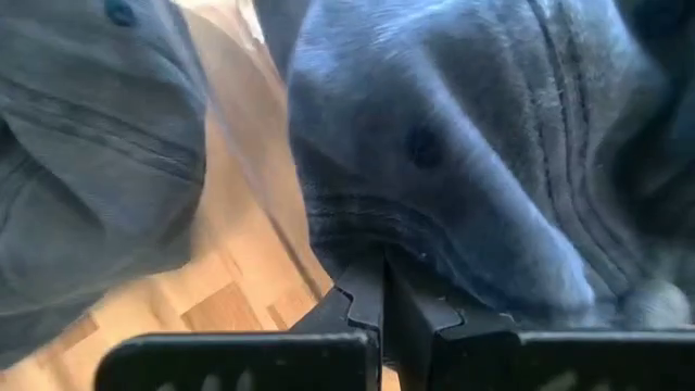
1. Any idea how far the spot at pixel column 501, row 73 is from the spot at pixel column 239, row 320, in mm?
~167 millimeters
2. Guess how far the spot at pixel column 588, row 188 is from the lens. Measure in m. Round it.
~0.11 meters
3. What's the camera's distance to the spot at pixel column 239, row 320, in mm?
~185 millimeters
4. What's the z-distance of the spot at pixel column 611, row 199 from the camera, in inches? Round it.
~4 inches
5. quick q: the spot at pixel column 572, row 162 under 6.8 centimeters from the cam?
No
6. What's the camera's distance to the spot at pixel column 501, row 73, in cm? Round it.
~9 centimeters
